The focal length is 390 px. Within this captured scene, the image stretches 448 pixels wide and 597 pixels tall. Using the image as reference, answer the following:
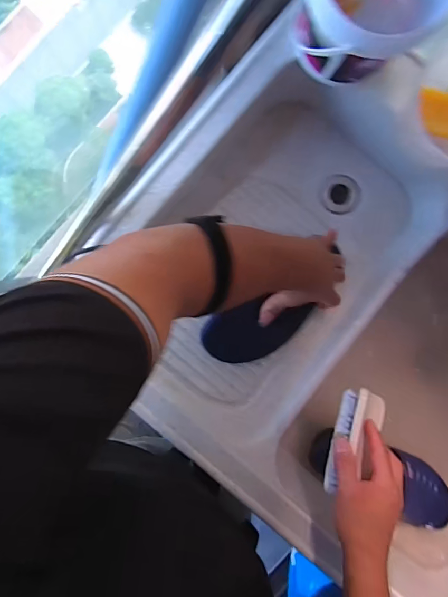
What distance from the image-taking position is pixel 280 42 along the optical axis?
1.526 feet

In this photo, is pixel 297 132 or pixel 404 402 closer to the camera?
pixel 297 132

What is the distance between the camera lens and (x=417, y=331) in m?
0.801

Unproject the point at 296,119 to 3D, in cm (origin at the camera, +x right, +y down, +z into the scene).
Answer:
(11.8, -29.4, 61.3)

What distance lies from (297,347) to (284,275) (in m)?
0.221

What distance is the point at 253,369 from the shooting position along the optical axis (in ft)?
1.895

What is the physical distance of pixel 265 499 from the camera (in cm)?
54.2

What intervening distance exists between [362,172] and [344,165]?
31 mm

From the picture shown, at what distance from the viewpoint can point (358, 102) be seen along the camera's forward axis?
0.574 meters

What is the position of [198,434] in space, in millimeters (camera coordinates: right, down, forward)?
(-35, 181, 541)

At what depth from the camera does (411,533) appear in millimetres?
760

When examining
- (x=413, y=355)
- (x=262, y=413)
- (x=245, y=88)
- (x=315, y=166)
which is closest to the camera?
(x=245, y=88)

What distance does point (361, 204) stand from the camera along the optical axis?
2.085ft

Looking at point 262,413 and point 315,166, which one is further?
point 315,166

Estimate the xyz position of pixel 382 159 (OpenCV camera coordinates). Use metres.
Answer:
(0.249, -0.220, 0.603)

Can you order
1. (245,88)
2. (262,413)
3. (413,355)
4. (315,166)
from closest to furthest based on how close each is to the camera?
(245,88), (262,413), (315,166), (413,355)

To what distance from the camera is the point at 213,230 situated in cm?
32.5

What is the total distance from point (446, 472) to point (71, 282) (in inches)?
31.67

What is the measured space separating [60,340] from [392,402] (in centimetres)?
80.3

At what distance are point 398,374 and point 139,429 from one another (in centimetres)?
53.4

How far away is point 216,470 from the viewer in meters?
0.537

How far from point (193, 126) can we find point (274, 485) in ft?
1.595
